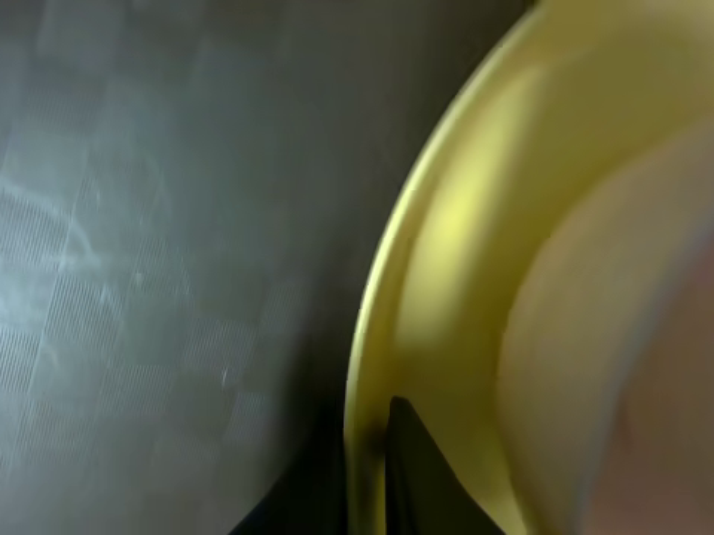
What is the Euclidean distance between the surface at column 445, row 211 and the surface at column 97, row 79? No need to be exact. Use a full sentence.
Answer:
The 3D distance between the surface at column 445, row 211 and the surface at column 97, row 79 comes to 63 millimetres.
Not the pixel distance, the real one: how far is the surface at column 354, row 134 from the surface at column 87, row 156? No need to be exact. Use a full sentence.
Answer:
distance from the surface at column 354, row 134 to the surface at column 87, row 156 is roughly 47 millimetres
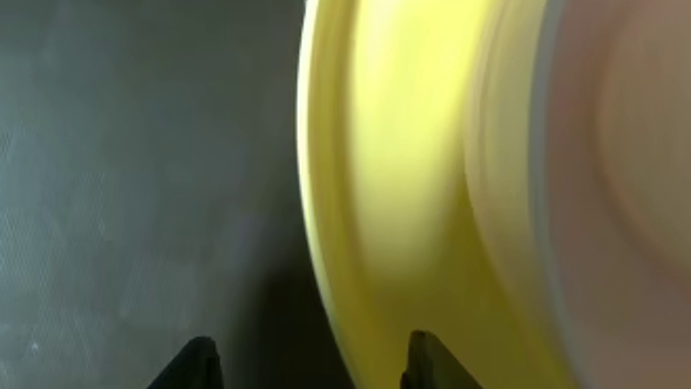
What is the Euclidean distance between the surface at column 59, row 28 and the surface at column 467, row 38? No need to be exact. Use a full sentence.
Answer:
The 3D distance between the surface at column 59, row 28 and the surface at column 467, row 38 comes to 66 millimetres.
Not the pixel distance, the real one: how far is the surface at column 254, row 321 from the surface at column 394, row 329? No need to be exact. Use a full sentence.
Answer:
distance from the surface at column 254, row 321 to the surface at column 394, row 329 is roughly 25 millimetres
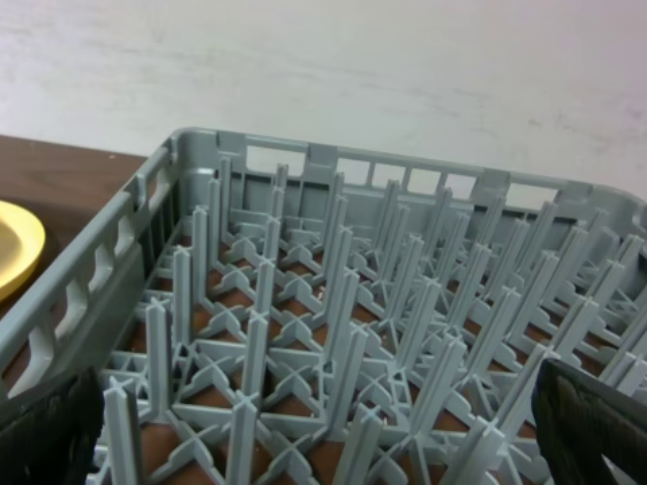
What is the Euclidean distance between the surface at column 600, row 400 and the surface at column 239, row 350? No need to be exact. Use a full sentence.
Answer:
The 3D distance between the surface at column 600, row 400 and the surface at column 239, row 350 comes to 250 millimetres.
Not the pixel distance, the real one: how far is the surface at column 167, row 30 from the surface at column 4, row 446? No need to be exact. Use a full sentence.
Answer:
distance from the surface at column 167, row 30 to the surface at column 4, row 446 is roughly 549 millimetres
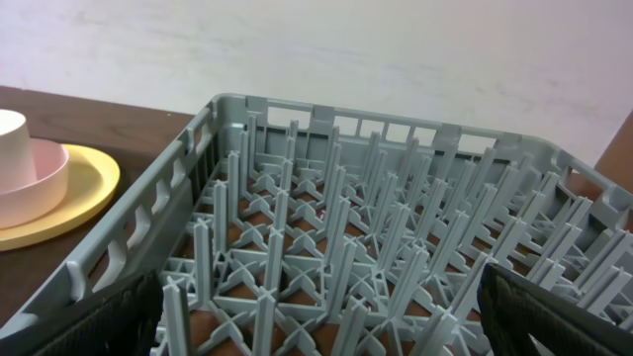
What is the Euclidean distance between the surface at column 598, row 238 and the surface at column 505, row 243? No need to be exact. Use a full sentence.
Answer:
The 3D distance between the surface at column 598, row 238 and the surface at column 505, row 243 comes to 138 millimetres.
Not the pixel distance, the real one: how far is the surface at column 66, row 208 from the surface at column 439, row 232? No need to be exact. Use a full sentence.
Answer:
distance from the surface at column 66, row 208 to the surface at column 439, row 232 is roughly 405 millimetres
